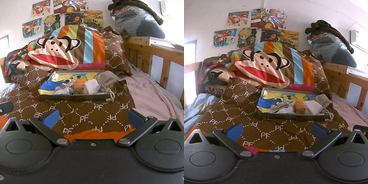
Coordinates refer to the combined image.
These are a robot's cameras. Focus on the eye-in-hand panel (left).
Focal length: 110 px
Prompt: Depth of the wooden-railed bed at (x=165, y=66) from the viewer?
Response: 0.476 m

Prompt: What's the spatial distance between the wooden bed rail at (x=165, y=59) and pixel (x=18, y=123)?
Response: 0.646 m

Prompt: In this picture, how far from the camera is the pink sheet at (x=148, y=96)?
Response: 0.432 m

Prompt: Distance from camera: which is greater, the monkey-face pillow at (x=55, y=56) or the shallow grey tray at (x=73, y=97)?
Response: the monkey-face pillow

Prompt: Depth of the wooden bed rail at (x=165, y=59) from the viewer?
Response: 0.464 m

